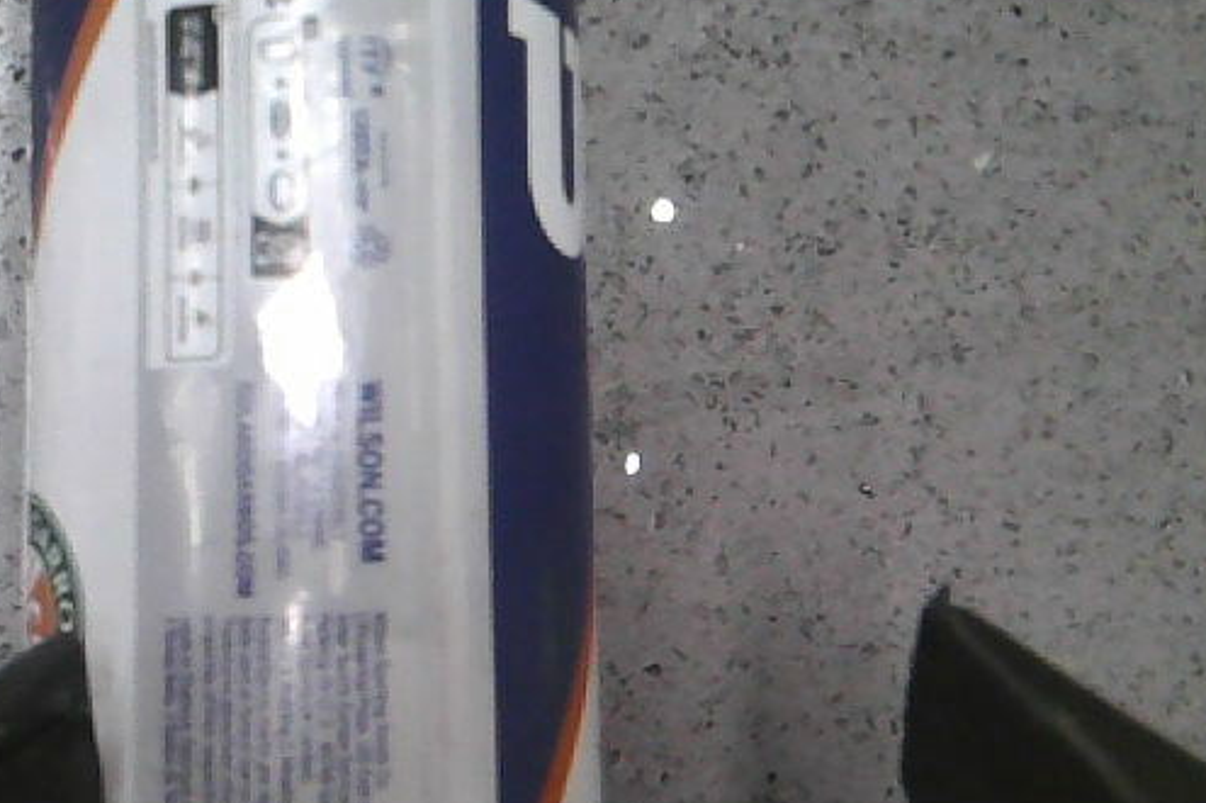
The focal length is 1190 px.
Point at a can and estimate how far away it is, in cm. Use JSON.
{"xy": [312, 453], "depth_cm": 10.6}
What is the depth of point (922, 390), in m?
0.216
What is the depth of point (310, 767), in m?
0.104
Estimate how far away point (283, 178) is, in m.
0.108
